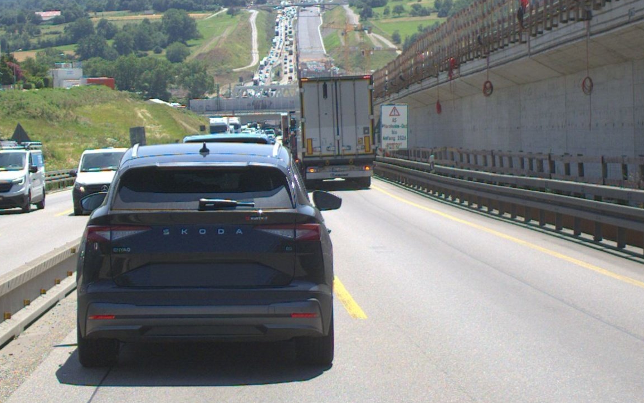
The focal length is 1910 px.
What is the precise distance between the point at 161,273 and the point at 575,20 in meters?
37.3

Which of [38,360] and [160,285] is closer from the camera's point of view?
[160,285]

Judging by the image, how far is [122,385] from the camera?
12604mm

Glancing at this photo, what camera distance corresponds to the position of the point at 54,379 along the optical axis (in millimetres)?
12879

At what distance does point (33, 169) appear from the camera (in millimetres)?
57834

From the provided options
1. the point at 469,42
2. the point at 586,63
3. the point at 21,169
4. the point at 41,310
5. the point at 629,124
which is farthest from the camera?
the point at 469,42

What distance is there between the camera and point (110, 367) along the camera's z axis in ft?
42.9

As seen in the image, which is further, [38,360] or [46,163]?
[46,163]

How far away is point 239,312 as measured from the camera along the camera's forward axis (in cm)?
1238

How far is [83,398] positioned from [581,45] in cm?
3731

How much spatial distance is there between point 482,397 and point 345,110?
55124 millimetres

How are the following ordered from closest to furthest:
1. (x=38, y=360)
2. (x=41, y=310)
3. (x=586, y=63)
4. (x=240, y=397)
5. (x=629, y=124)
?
(x=240, y=397) < (x=38, y=360) < (x=41, y=310) < (x=629, y=124) < (x=586, y=63)

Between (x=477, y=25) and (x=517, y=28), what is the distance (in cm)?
1194

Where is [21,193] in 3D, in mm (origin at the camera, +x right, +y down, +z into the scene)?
(-9070, -225, 57383)

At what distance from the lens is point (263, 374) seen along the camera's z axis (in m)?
13.2

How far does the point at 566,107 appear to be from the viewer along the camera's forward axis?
5765 cm

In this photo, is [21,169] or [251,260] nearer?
[251,260]

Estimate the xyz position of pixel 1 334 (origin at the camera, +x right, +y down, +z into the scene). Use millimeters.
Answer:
(-2431, 1005, 14448)

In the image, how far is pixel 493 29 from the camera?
2596 inches

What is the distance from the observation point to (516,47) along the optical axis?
201ft

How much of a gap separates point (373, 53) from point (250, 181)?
54.4 m

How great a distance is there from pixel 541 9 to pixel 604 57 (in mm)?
5737

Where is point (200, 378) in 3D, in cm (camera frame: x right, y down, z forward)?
(-82, 119, 1293)
